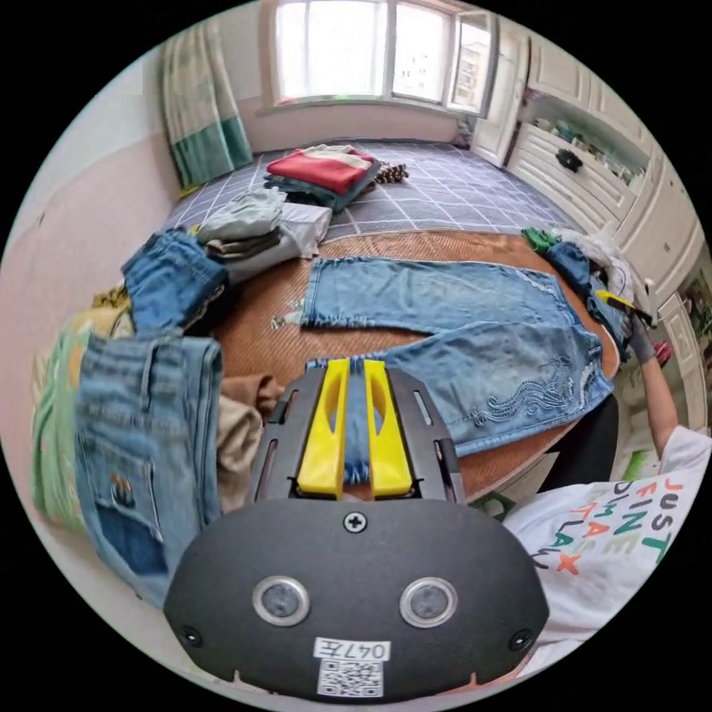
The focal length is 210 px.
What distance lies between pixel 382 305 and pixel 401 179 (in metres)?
1.372

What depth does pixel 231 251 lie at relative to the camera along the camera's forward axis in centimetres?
59.2

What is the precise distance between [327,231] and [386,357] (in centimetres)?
69.6

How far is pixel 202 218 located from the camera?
1.046m

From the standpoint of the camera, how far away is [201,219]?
104.2 cm

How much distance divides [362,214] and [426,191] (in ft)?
2.313

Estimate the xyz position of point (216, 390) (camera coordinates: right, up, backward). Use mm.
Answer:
(-244, -49, -312)

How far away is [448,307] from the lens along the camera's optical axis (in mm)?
693

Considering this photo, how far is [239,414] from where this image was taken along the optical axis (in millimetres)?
349

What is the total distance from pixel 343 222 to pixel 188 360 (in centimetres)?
92.6

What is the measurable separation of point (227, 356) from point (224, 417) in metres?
0.327

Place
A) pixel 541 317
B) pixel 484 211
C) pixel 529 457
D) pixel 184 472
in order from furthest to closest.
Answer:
pixel 484 211 → pixel 541 317 → pixel 529 457 → pixel 184 472

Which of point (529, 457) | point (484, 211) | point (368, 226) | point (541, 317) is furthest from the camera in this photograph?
point (484, 211)

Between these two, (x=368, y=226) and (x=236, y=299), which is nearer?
(x=236, y=299)

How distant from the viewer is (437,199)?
3.666 feet

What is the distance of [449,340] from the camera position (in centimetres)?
57.2

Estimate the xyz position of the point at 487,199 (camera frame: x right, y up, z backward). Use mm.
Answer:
(1089, 1364, -1222)

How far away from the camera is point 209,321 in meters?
0.609

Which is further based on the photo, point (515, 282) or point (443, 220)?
point (443, 220)

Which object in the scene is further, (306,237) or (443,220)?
(443,220)

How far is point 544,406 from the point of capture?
1.684 feet

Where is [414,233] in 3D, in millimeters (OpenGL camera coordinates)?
(276, 627, -885)

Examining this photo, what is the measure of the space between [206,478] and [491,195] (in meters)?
2.423
